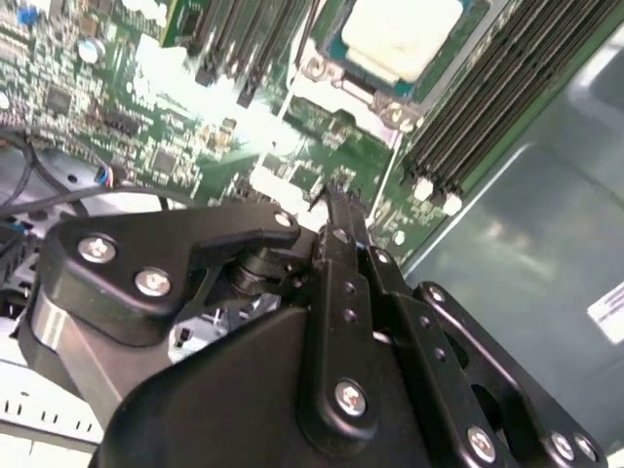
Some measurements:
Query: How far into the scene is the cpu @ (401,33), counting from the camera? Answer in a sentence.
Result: The cpu @ (401,33) sits about 17.2 cm away.
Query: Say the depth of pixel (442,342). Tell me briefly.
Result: Maybe 9.0 cm.
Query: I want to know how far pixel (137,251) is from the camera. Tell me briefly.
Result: About 7.4 cm from the camera.
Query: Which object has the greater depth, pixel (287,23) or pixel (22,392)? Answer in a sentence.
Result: Pixel (22,392) is further away.
